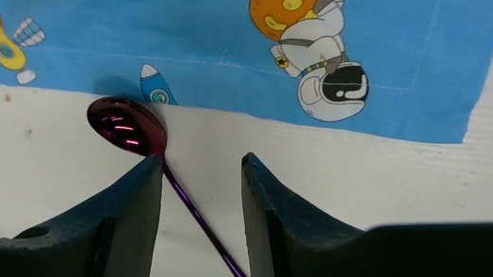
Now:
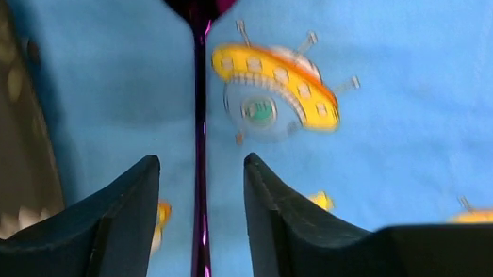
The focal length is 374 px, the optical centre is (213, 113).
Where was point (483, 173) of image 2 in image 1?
out of view
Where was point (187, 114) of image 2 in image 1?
out of view
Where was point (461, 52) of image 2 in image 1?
out of view
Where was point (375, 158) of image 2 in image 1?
out of view
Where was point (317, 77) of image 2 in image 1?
out of view
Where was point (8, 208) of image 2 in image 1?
out of view
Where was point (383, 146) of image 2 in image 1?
out of view
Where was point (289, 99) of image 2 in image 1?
out of view
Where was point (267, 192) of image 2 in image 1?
on the gripper
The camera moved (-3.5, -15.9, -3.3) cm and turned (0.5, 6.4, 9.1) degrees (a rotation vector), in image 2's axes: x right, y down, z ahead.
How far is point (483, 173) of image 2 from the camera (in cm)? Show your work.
Match in image 1: out of view, so can't triangulate
Depth ~ 17.1 cm
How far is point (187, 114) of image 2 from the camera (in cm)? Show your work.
Match in image 1: out of view, so can't triangulate
Depth ~ 16.6 cm
